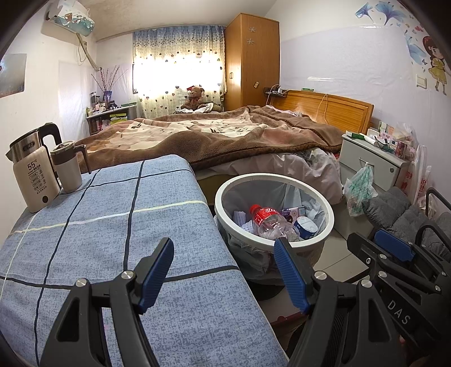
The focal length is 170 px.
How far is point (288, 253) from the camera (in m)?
0.093
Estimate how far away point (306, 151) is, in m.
0.810
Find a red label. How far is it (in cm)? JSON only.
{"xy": [263, 213], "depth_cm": 32.8}
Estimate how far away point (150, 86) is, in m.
2.169
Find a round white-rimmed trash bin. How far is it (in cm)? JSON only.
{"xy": [278, 191], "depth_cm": 42.4}
